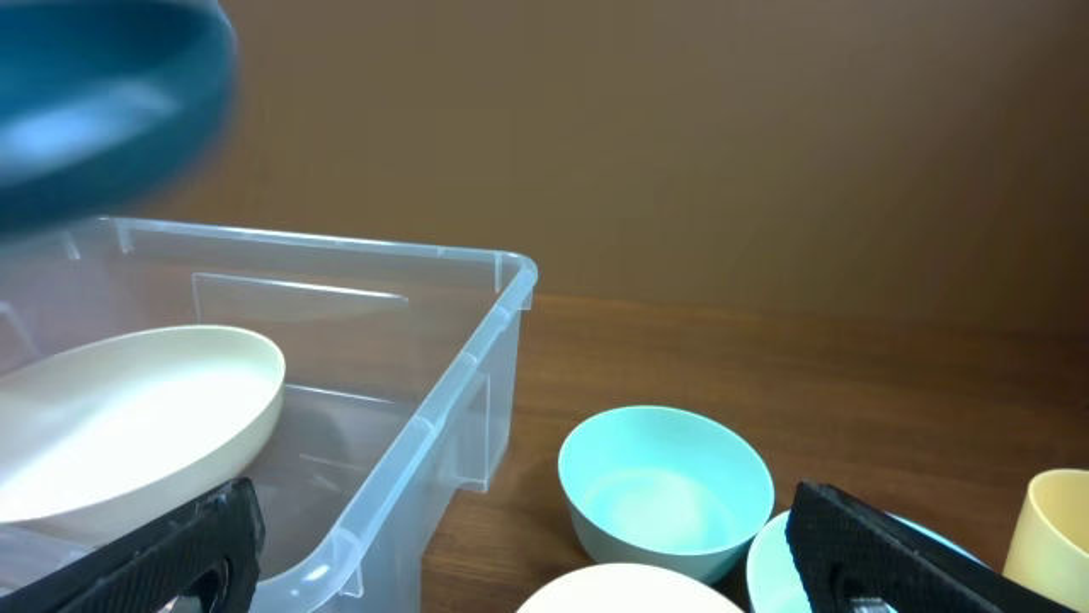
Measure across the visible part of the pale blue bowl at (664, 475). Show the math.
True size ≈ 11.5 cm
Opposite edges: (558, 471), (771, 510)
Size in the image = √((771 - 558)² + (510 - 471)²) = 217 px
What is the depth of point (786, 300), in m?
0.61
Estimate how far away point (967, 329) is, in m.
0.58
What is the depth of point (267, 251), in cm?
41.3
